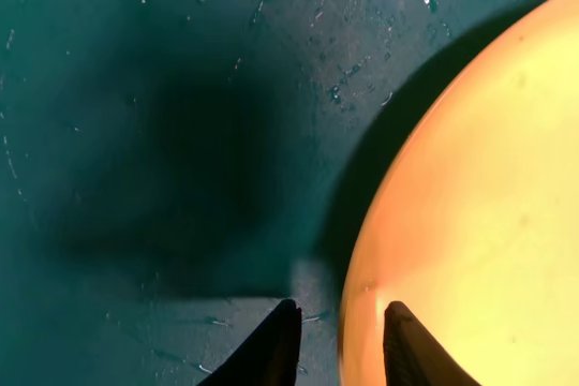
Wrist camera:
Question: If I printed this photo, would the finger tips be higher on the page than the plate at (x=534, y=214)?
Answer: No.

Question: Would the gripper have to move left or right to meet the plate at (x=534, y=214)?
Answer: Right.

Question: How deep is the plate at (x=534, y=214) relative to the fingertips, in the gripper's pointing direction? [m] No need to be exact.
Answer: Approx. 0.03 m.

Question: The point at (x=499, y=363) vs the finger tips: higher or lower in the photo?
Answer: Lower.

